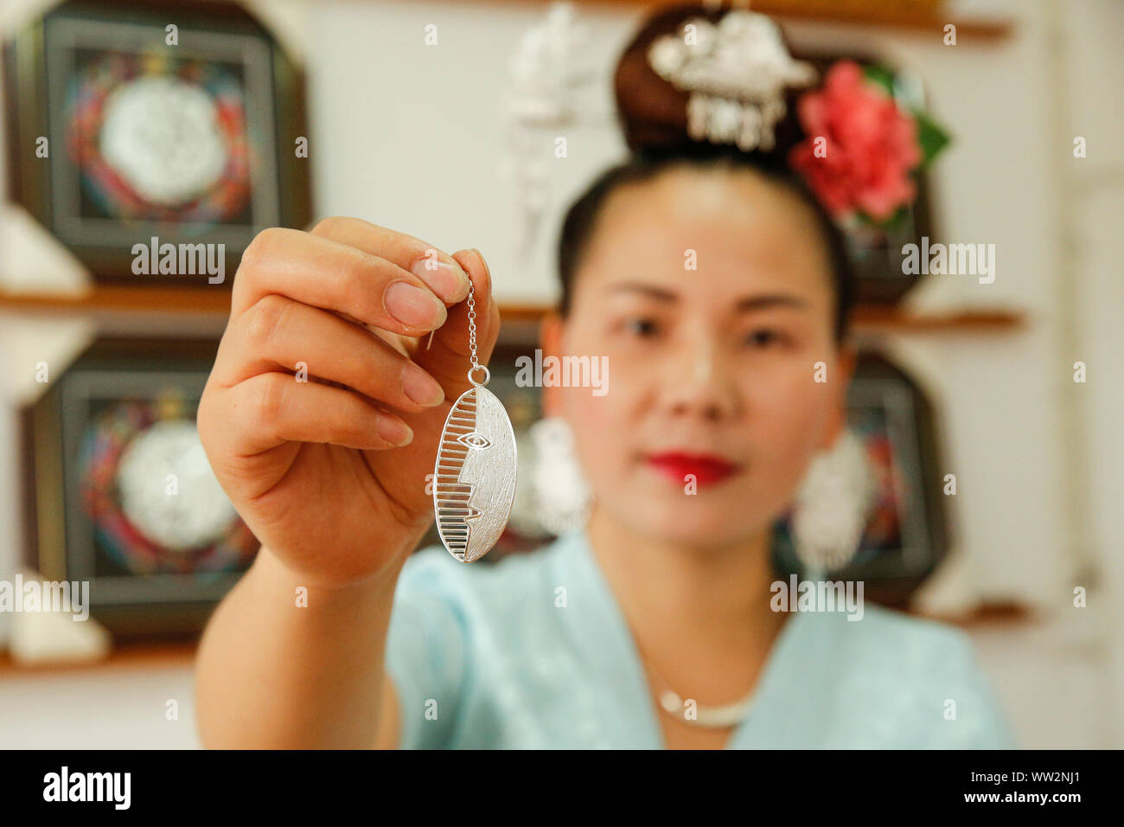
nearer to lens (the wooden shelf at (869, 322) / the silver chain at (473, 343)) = silver chain
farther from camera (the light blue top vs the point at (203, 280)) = point at (203, 280)
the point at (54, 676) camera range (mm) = 713
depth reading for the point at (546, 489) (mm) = 765
